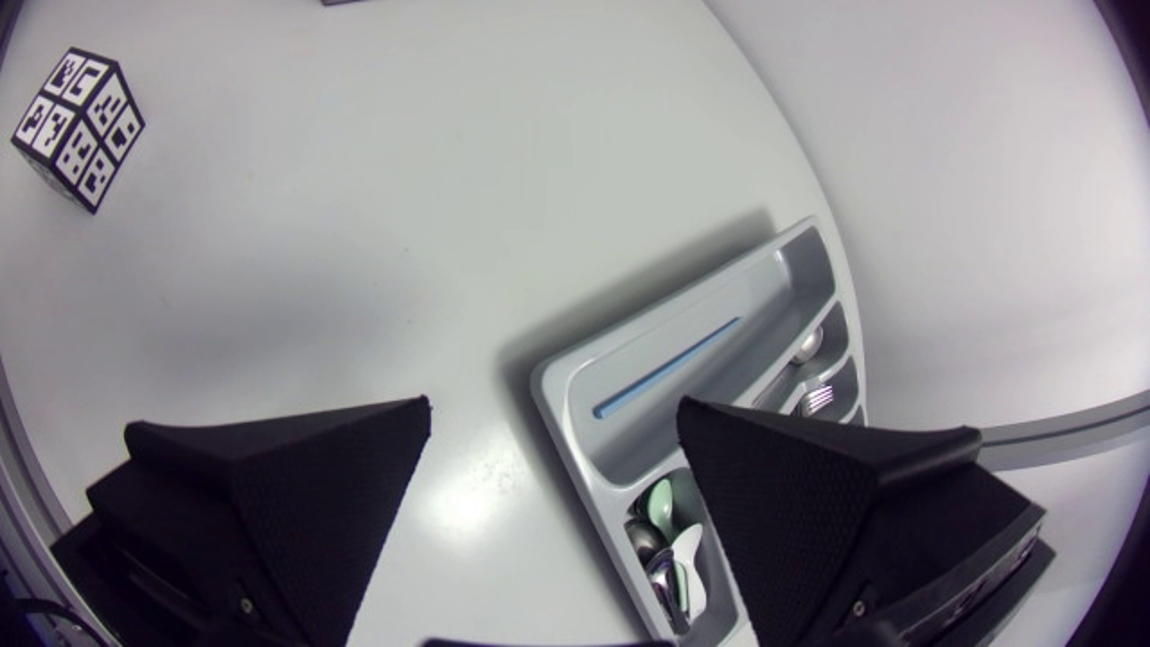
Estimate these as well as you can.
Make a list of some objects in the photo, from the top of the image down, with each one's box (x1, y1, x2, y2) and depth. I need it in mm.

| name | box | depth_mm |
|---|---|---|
| gray cutlery tray | [532, 217, 864, 645] | 349 |
| metal spoon | [791, 325, 823, 365] | 375 |
| metal fork | [796, 385, 834, 417] | 378 |
| green spoon | [641, 478, 674, 543] | 235 |
| metal spoon | [625, 519, 668, 566] | 235 |
| metal spoon | [645, 548, 690, 634] | 227 |

